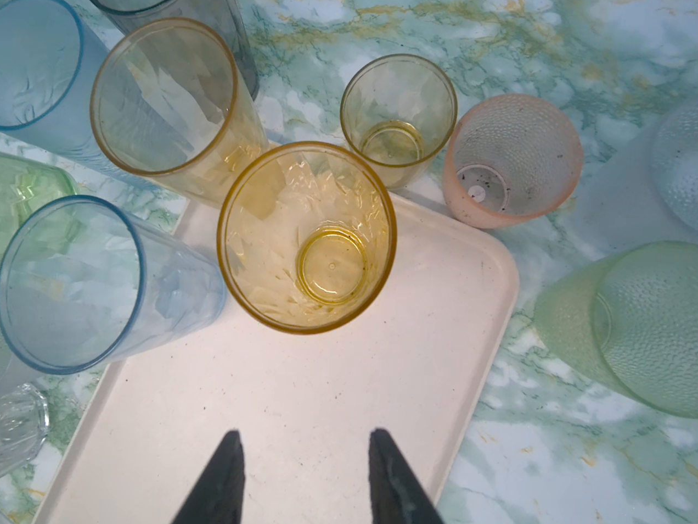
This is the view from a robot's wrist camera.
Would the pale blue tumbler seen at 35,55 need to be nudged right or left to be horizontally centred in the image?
Right.

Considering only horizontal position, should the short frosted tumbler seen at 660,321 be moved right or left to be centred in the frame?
Left.

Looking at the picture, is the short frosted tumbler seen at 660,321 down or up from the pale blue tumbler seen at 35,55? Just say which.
Down.

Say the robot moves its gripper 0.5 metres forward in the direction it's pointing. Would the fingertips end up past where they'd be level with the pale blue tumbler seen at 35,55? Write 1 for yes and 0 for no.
1

